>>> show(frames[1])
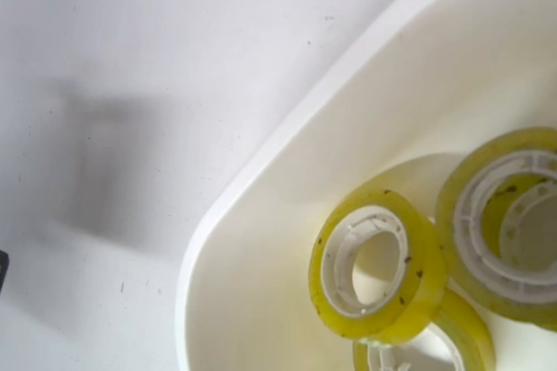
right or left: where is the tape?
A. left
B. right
B
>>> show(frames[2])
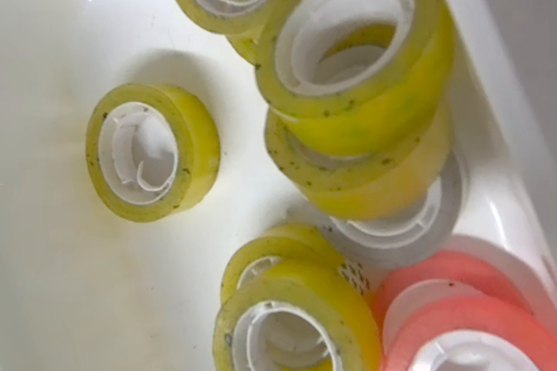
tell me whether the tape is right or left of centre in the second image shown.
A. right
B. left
B
